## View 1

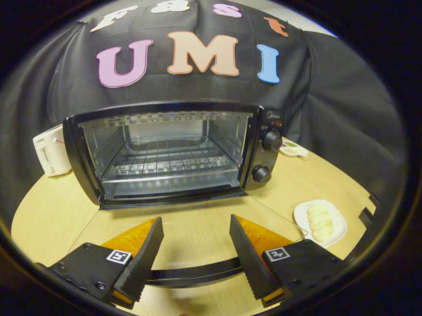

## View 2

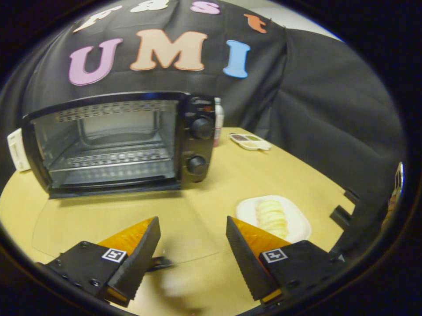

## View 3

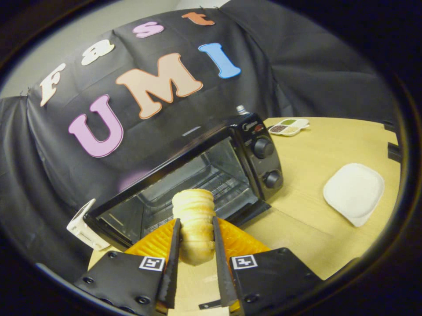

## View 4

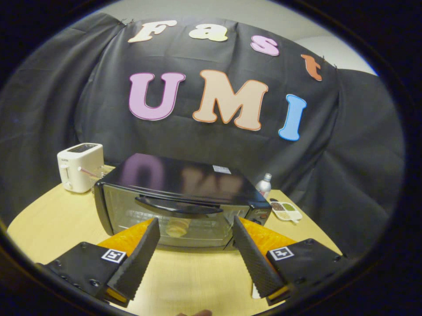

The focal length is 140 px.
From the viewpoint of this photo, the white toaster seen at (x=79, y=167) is 0.330 m away.
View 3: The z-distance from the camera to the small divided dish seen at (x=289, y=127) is 0.541 m.
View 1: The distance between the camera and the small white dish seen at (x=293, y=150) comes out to 0.523 m.
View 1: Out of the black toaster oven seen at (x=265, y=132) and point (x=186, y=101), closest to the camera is point (x=186, y=101).
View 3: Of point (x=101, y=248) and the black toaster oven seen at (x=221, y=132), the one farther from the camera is point (x=101, y=248).
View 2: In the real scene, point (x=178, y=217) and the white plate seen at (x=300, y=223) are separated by 0.226 m, point to point.
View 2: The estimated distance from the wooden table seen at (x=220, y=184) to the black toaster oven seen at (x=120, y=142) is 0.294 m.
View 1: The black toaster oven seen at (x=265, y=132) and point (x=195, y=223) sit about 0.206 m from each other.
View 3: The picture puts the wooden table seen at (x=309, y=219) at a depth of 0.190 m.
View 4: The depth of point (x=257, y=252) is 0.074 m.
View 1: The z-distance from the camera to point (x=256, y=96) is 0.707 m.
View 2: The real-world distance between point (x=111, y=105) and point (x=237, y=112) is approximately 0.785 m.
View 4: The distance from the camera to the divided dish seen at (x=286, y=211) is 0.524 m.
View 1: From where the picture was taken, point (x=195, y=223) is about 0.218 m away.
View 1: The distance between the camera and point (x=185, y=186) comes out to 0.249 m.
